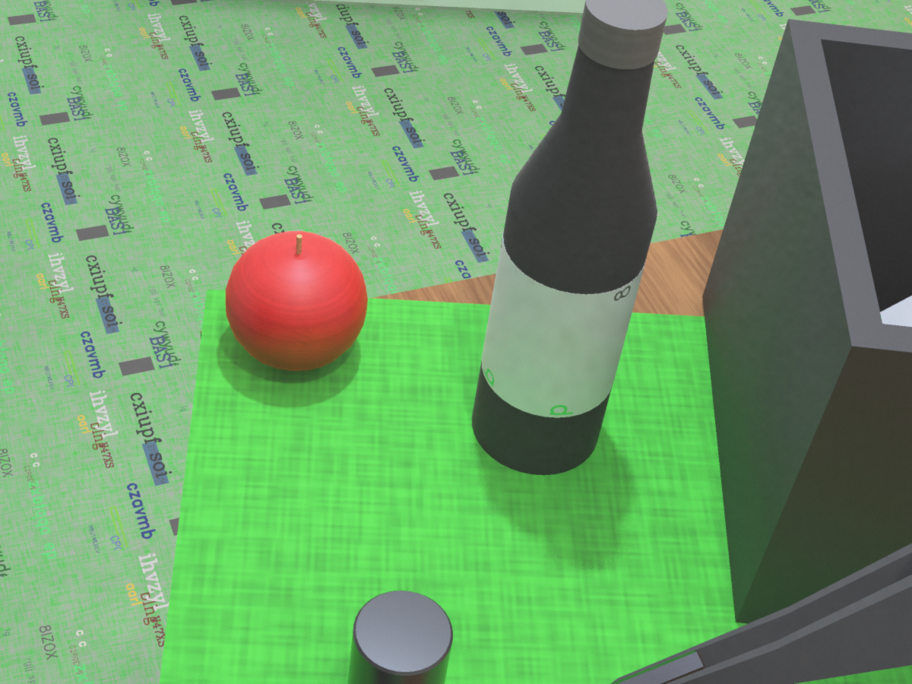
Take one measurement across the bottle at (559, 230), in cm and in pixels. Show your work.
True size ≈ 5.8 cm
Endpoints: (506, 221), (648, 246)
Size in pixels = √((648 - 506)² + (246 - 221)²) = 144 px
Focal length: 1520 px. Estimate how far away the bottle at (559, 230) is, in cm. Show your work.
Distance = focal length × true size / size in pixels = 1520 × 5.8 / 144 = 61.2 cm
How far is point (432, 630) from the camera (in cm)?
55.4
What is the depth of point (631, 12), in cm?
54.6
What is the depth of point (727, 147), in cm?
239.5
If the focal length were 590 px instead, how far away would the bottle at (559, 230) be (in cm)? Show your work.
Distance = focal length × true size / size in pixels = 590 × 5.8 / 144 = 23.8 cm
